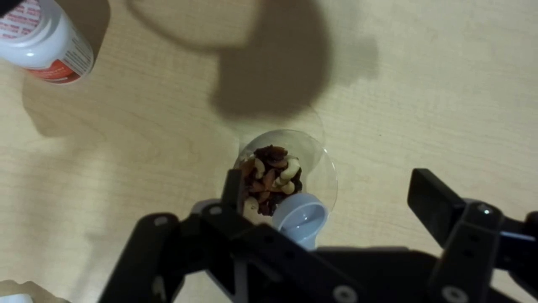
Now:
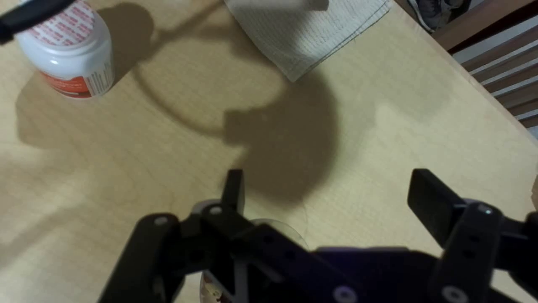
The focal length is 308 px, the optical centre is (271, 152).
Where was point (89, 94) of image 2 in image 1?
[77, 75]
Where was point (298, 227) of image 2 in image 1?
[313, 132]
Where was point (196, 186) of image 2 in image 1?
[207, 125]
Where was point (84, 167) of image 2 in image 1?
[104, 140]
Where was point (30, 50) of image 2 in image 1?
[4, 52]
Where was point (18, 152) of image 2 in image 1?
[46, 146]
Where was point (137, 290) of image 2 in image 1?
on the gripper
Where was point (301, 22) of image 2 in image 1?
out of view
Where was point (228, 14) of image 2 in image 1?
out of view
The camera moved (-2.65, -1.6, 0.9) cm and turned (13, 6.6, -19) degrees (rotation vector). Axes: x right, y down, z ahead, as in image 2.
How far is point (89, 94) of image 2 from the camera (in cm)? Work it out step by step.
In image 1: (77, 75)
Lens distortion: small
Without the rotation = (77, 75) rotated by (-13, -6.6, 19) degrees = (63, 77)
Parallax in x = 63 - 89 = -26 px
Pixels from centre = 63 - 271 = -208 px
Depth = (focal length * move right - pixels from centre * move ahead) / parallax = (308 * (-2.65) - (-208) * 0.9) / (-26) = (-816.2 - (-187.2)) / (-26) = -629 / (-26) = 24.2 cm
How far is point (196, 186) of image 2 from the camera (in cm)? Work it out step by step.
In image 1: (207, 125)
Lens distortion: small
Without the rotation = (207, 125) rotated by (-13, -6.6, 19) degrees = (171, 168)
Parallax in x = 171 - 196 = -25 px
Pixels from centre = 171 - 271 = -100 px
Depth = (focal length * move right - pixels from centre * move ahead) / parallax = (308 * (-2.65) - (-100) * 0.9) / (-25) = (-816.2 - (-90)) / (-25) = -726.2 / (-25) = 29.0 cm
